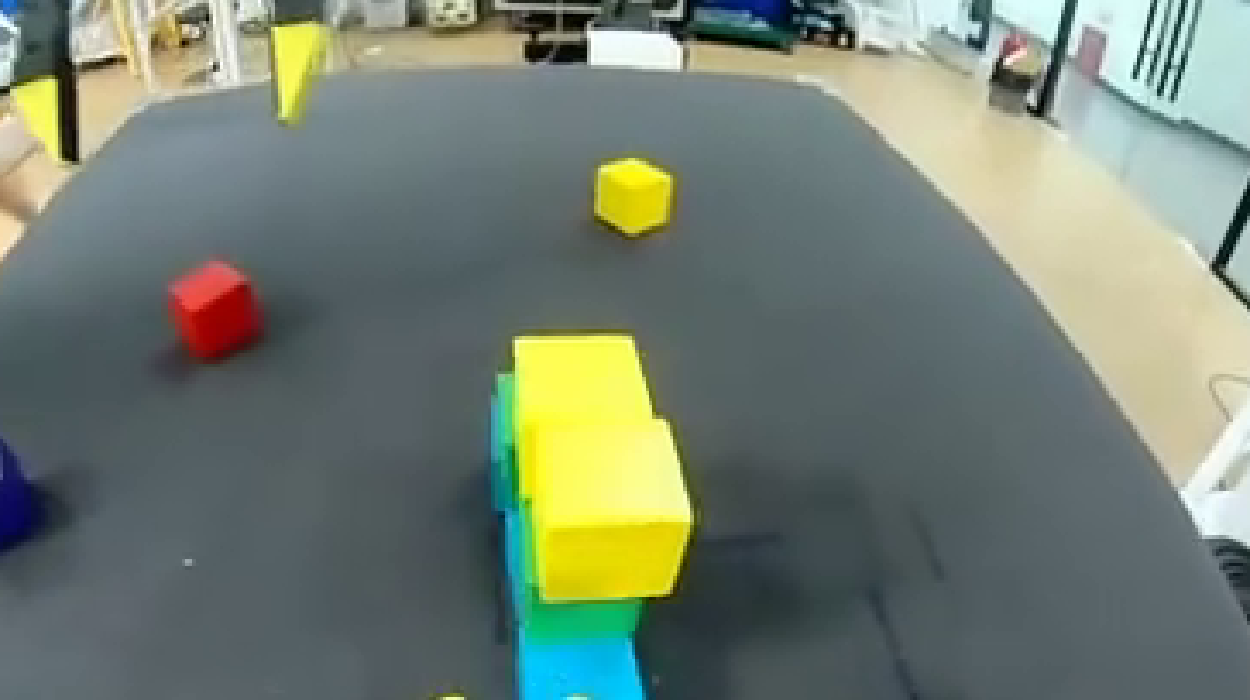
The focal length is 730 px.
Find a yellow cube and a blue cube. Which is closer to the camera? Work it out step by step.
Yellow cube: at (612, 516), depth ≈ 14.4 cm
Blue cube: at (561, 670), depth ≈ 18.2 cm
Depths: 14.4 < 18.2
Closer to the camera: yellow cube
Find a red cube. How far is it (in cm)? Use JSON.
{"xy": [218, 310], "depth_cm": 30.1}
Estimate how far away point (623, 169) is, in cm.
38.5
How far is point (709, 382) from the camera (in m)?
0.307
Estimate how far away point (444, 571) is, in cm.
23.7
